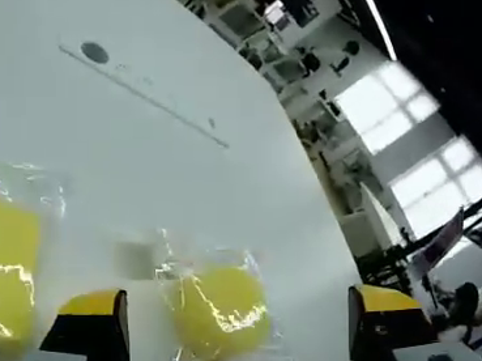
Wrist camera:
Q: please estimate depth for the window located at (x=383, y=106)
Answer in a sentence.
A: Its depth is about 194.3 inches.
